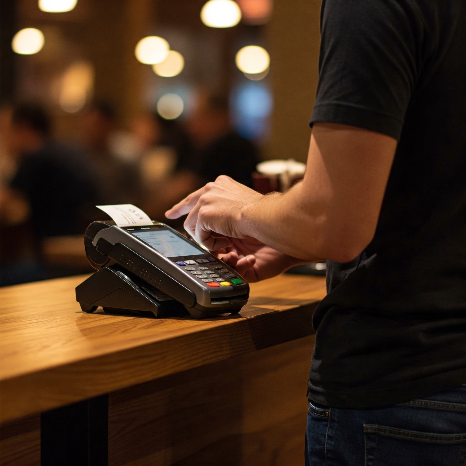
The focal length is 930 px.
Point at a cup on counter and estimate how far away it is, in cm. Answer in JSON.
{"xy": [277, 175], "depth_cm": 139.2}
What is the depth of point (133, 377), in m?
0.828
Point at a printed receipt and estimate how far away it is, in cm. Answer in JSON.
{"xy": [127, 215], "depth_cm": 100.3}
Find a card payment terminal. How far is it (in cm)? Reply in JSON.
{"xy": [155, 274], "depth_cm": 93.1}
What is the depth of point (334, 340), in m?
0.852
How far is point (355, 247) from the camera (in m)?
0.810
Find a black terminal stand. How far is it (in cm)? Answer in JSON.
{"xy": [125, 295], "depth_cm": 94.8}
